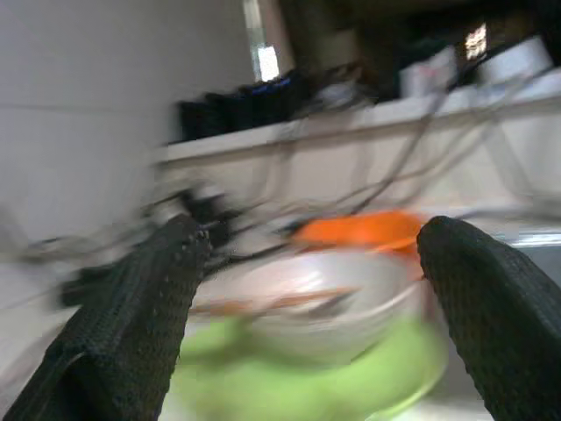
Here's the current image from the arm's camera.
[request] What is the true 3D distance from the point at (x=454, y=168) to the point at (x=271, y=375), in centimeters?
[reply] 54.4 centimeters
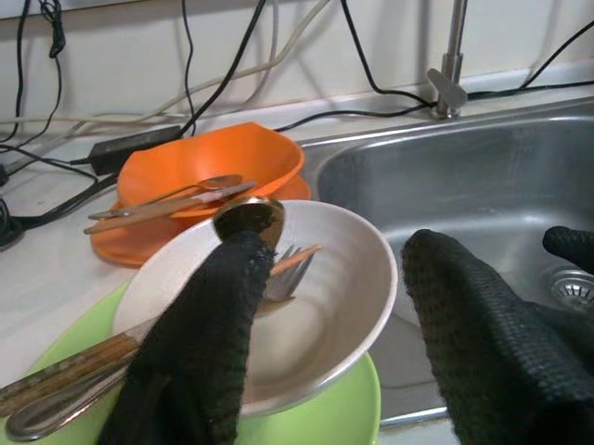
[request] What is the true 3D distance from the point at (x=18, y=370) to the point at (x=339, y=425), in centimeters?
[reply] 24.0 centimeters
